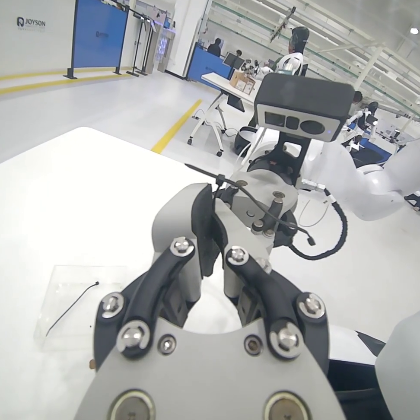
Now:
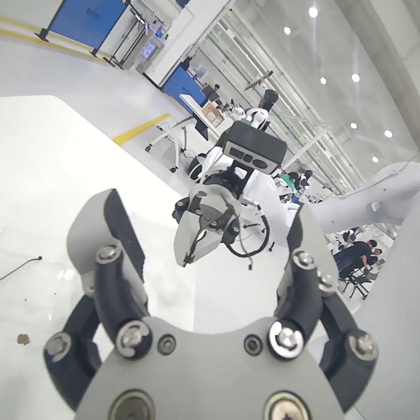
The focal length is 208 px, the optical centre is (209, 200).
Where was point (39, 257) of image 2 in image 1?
[97, 282]
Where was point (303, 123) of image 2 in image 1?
[351, 50]
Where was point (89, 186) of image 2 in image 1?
[130, 200]
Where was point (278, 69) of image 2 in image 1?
[301, 1]
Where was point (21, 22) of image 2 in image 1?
[50, 71]
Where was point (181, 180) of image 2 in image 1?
[230, 162]
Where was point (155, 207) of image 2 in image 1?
hidden
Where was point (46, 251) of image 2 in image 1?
[101, 274]
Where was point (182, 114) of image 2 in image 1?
[213, 95]
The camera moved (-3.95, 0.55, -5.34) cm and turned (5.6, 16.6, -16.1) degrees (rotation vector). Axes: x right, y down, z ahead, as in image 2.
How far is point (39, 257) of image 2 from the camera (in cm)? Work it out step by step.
Same point in image 1: (97, 282)
Lens distortion: too large to triangulate
Estimated depth ≈ 28.3 cm
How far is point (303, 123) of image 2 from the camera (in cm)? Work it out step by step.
Same point in image 1: (351, 50)
Lens distortion: too large to triangulate
Estimated depth ≈ 558.6 cm
